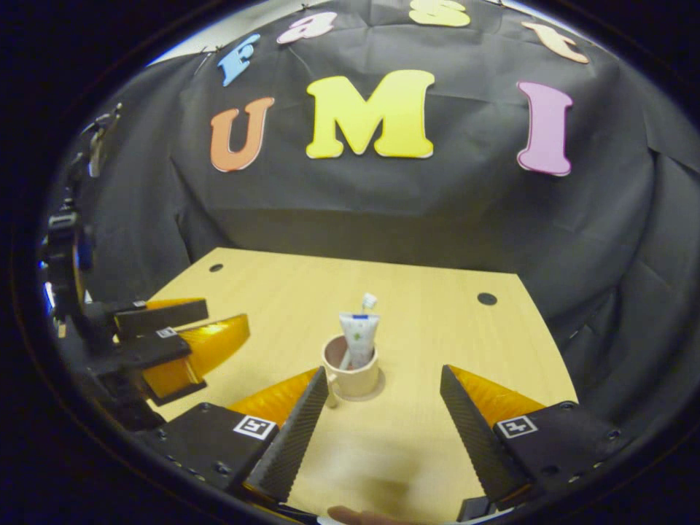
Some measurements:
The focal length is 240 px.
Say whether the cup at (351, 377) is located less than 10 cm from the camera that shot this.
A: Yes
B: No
B: No
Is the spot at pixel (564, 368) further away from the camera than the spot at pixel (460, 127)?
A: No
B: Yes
A: No
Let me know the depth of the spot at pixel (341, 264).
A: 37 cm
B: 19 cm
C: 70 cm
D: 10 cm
C: 70 cm
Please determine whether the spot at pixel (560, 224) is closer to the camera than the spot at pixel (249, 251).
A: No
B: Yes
B: Yes
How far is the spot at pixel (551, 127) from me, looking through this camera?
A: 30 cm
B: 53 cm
A: 30 cm
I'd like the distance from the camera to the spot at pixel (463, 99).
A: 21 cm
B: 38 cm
B: 38 cm
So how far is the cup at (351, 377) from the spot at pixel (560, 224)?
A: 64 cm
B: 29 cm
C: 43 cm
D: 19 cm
A: 64 cm
